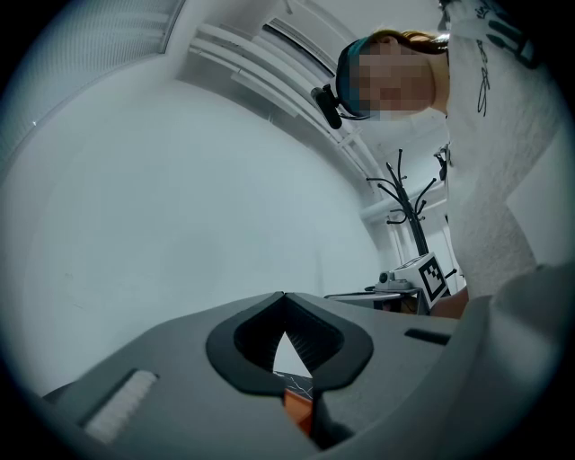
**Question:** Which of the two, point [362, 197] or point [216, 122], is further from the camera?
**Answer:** Point [362, 197].

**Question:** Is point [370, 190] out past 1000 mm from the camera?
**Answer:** Yes.

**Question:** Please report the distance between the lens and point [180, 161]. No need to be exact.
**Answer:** 592 mm.

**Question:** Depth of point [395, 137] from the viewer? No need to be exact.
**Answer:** 1821 mm.

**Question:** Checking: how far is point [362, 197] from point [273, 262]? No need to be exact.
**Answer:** 2206 mm.

